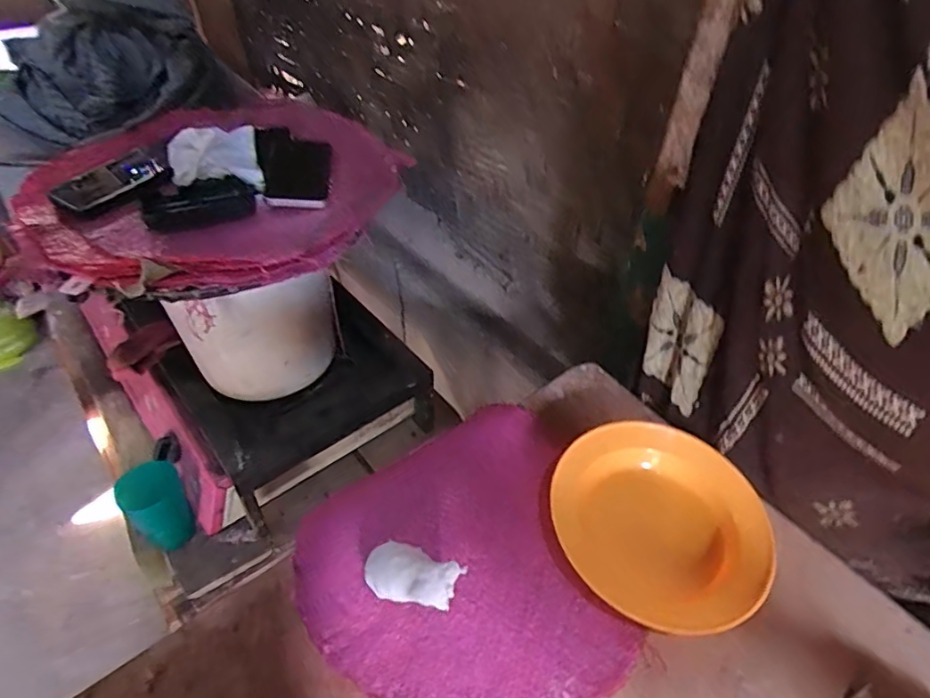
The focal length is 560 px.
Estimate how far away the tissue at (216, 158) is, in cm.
65.4
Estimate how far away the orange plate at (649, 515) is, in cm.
57.9
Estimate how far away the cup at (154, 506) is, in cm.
76.3
